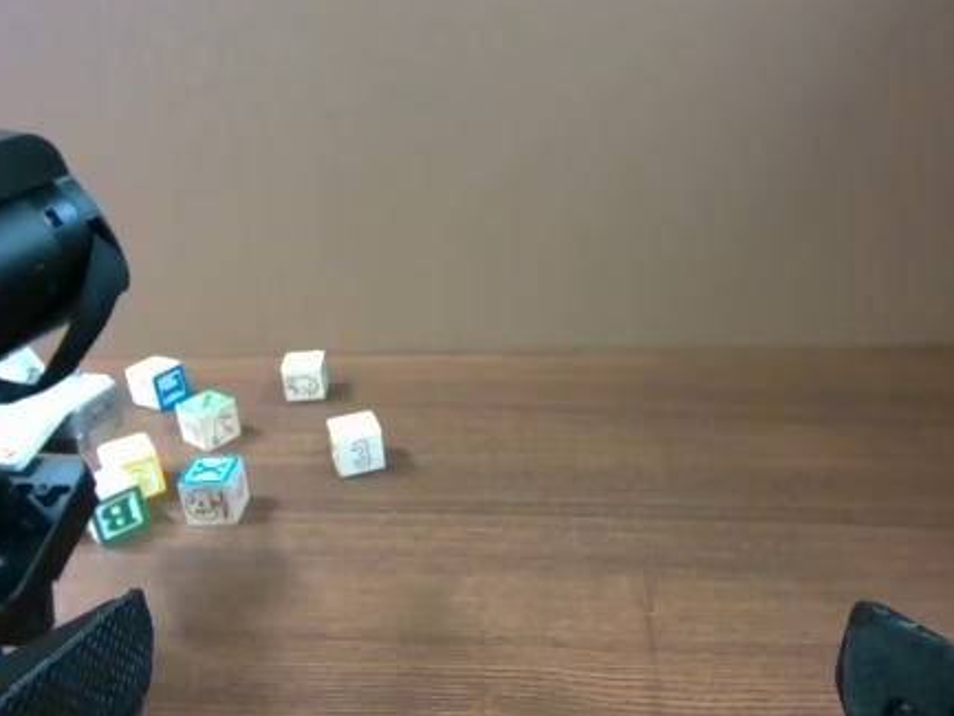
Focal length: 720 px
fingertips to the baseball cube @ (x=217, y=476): 0.356 metres.
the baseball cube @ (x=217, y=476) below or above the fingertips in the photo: Above.
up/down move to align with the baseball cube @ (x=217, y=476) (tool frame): Down 0.155 metres.
